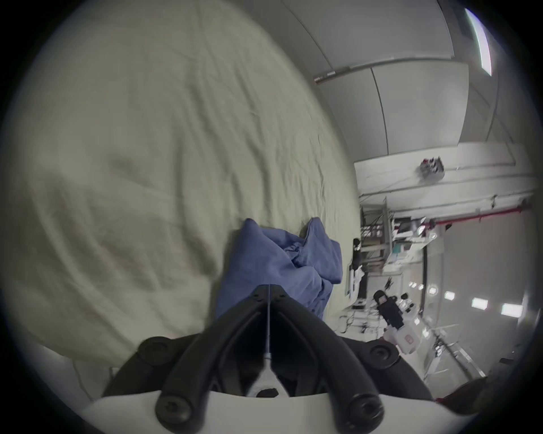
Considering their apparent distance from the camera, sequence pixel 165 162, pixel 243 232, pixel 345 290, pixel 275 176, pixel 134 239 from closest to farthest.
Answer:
1. pixel 134 239
2. pixel 165 162
3. pixel 243 232
4. pixel 275 176
5. pixel 345 290

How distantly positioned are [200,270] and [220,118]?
174 millimetres

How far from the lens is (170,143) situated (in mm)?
119

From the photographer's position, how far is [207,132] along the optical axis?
15.2 centimetres

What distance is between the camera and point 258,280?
0.17 metres

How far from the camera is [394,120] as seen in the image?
3.598ft

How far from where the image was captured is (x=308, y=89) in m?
0.48

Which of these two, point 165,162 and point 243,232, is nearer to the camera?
point 165,162

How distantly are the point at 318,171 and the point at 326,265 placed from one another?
246 millimetres

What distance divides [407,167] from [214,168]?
9.040 feet

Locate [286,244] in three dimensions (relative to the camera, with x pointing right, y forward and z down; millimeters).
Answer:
(24, 252, 43)

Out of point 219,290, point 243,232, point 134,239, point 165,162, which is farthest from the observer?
point 243,232

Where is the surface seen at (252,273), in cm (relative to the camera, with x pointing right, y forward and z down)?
(-2.2, 16.9, 6.2)

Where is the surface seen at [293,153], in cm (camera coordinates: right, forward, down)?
(4.3, 30.6, -13.0)

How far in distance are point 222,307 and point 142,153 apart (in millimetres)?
166

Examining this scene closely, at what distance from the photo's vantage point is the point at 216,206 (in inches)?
6.33

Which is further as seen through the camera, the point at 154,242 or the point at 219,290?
the point at 219,290

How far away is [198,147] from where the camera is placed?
0.472 ft

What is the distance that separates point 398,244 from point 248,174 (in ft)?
9.32

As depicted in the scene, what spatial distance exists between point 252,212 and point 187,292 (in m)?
0.12

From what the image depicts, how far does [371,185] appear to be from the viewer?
2.21 meters

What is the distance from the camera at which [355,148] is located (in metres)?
1.63

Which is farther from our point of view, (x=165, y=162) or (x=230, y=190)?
(x=230, y=190)
